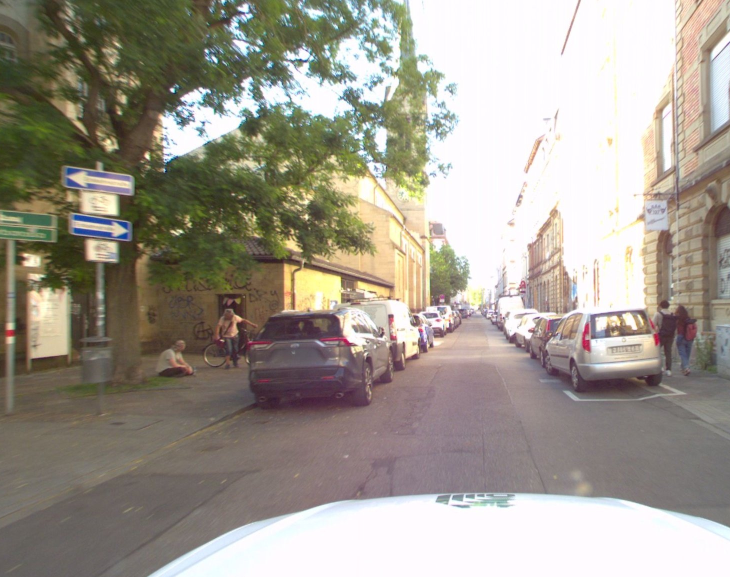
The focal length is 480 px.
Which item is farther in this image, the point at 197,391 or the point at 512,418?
the point at 197,391

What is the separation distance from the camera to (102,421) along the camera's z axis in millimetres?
7736

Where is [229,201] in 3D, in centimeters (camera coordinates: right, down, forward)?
(-238, -158, 990)

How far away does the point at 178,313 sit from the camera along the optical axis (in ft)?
60.6

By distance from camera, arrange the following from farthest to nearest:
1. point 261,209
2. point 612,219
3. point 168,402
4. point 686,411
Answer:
point 612,219
point 261,209
point 168,402
point 686,411

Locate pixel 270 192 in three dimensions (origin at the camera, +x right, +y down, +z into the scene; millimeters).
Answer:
(-1577, -1684, 9370)

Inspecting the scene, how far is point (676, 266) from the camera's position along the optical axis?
12.2 m

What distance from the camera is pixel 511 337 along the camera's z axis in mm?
22656

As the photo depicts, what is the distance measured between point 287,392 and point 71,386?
521 cm

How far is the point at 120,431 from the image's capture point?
23.4ft

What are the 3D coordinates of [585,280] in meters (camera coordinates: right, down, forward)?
(11.96, -0.44, 24.40)

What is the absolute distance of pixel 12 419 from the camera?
8.10 m

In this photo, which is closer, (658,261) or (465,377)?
(465,377)

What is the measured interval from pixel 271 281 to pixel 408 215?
45147mm

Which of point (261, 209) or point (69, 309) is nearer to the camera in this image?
point (261, 209)

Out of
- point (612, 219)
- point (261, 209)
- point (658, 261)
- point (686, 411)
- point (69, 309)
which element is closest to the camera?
point (686, 411)

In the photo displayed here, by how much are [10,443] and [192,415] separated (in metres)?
2.01

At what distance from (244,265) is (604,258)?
53.0ft

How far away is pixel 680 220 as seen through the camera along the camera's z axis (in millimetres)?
11837

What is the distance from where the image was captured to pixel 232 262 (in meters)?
9.31

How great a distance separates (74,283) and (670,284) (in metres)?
15.1

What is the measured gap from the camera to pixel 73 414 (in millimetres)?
8271

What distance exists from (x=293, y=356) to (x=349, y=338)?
87cm
